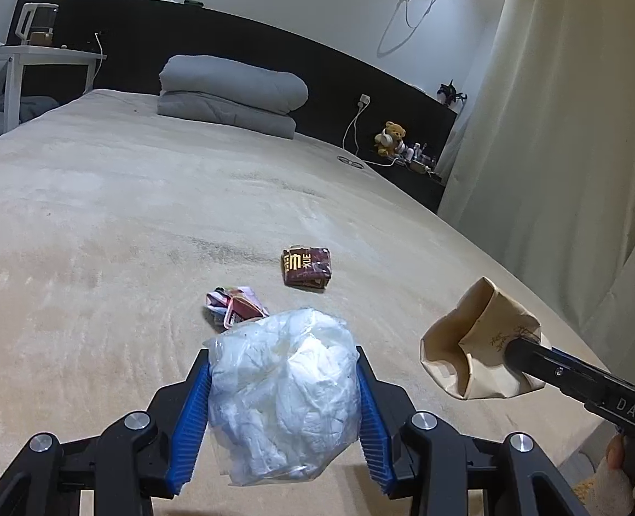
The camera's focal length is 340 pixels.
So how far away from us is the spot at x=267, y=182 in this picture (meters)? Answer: It's 0.697 m away.
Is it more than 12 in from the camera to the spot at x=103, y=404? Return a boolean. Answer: false
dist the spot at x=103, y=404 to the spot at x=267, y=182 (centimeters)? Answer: Around 57.9 cm.
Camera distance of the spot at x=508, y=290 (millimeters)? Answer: Somewhere near 783 mm.
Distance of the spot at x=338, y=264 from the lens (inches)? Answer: Roughly 18.8 in.
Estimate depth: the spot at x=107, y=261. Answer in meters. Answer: Roughly 0.295 m from the viewpoint.
